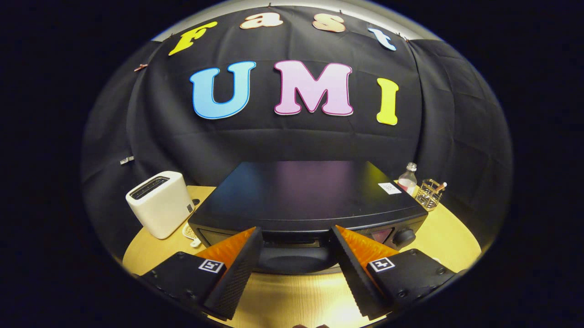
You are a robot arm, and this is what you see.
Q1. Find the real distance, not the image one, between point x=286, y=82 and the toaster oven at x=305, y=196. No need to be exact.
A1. 57 centimeters.

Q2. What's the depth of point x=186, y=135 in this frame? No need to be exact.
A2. 54 centimeters.

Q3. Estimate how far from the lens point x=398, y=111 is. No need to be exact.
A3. 63 centimeters.

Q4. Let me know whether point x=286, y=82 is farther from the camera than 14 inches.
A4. Yes.

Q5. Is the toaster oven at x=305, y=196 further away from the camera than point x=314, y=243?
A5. Yes.

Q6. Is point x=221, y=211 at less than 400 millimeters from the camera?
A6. Yes.

